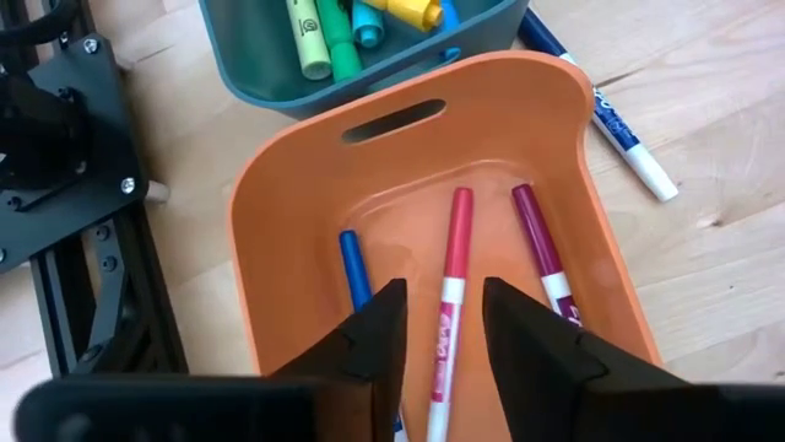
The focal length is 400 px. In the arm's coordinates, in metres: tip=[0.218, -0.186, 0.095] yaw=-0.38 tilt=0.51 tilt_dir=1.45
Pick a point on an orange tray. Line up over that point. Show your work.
Orange tray: at (325, 184)
Going straight down, the gripper lands at: (444, 289)
Gap right in the image ~ -0.060 m
Gap up in the image ~ 0.054 m
Image right, in the arm's axes = (cos(yaw), sin(yaw)) = (cos(-0.38), sin(-0.38)) = (0.929, -0.371)
Image up, in the arm's axes = (-sin(yaw), cos(yaw)) = (0.371, 0.929)
Move = gap right * image right + gap up * image up = -0.060 * (0.929, -0.371) + 0.054 * (0.371, 0.929) = (-0.036, 0.072) m
New position = tip + move = (0.218, -0.186) + (-0.036, 0.072) = (0.182, -0.114) m
Distance to move = sqrt((-0.036)**2 + 0.072**2) = 0.080 m
Already lined up (within 0.02 m)? 0.080 >= 0.02, so no
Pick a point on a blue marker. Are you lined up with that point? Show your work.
Blue marker: at (535, 36)
Going straight down, the gripper lands at: (444, 289)
Gap right in the image ~ 0.052 m
Gap up in the image ~ 0.135 m
Image right, in the arm's axes = (cos(yaw), sin(yaw)) = (cos(-0.38), sin(-0.38)) = (0.929, -0.371)
Image up, in the arm's axes = (-sin(yaw), cos(yaw)) = (0.371, 0.929)
Move = gap right * image right + gap up * image up = 0.052 * (0.929, -0.371) + 0.135 * (0.371, 0.929) = (0.098, 0.106) m
New position = tip + move = (0.218, -0.186) + (0.098, 0.106) = (0.316, -0.080) m
Distance to move = sqrt(0.098**2 + 0.106**2) = 0.144 m
Lined up (within 0.02 m)? 0.144 >= 0.02, so no
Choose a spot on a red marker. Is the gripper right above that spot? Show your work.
Red marker: at (459, 238)
Going straight down, the gripper lands at: (444, 289)
Gap right in the image ~ 0.008 m
Gap up in the image ~ 0.026 m
Image right, in the arm's axes = (cos(yaw), sin(yaw)) = (cos(-0.38), sin(-0.38)) = (0.929, -0.371)
Image up, in the arm's axes = (-sin(yaw), cos(yaw)) = (0.371, 0.929)
Move = gap right * image right + gap up * image up = 0.008 * (0.929, -0.371) + 0.026 * (0.371, 0.929) = (0.017, 0.021) m
New position = tip + move = (0.218, -0.186) + (0.017, 0.021) = (0.235, -0.165) m
Distance to move = sqrt(0.017**2 + 0.021**2) = 0.027 m
Lined up (within 0.02 m)? 0.027 >= 0.02, so no
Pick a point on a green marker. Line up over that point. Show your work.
Green marker: at (341, 55)
Going straight down, the gripper lands at: (444, 289)
Gap right in the image ~ -0.057 m
Gap up in the image ~ 0.134 m
Image right, in the arm's axes = (cos(yaw), sin(yaw)) = (cos(-0.38), sin(-0.38)) = (0.929, -0.371)
Image up, in the arm's axes = (-sin(yaw), cos(yaw)) = (0.371, 0.929)
Move = gap right * image right + gap up * image up = -0.057 * (0.929, -0.371) + 0.134 * (0.371, 0.929) = (-0.003, 0.146) m
New position = tip + move = (0.218, -0.186) + (-0.003, 0.146) = (0.215, -0.040) m
Distance to move = sqrt((-0.003)**2 + 0.146**2) = 0.146 m
Already lined up (within 0.02 m)? 0.146 >= 0.02, so no
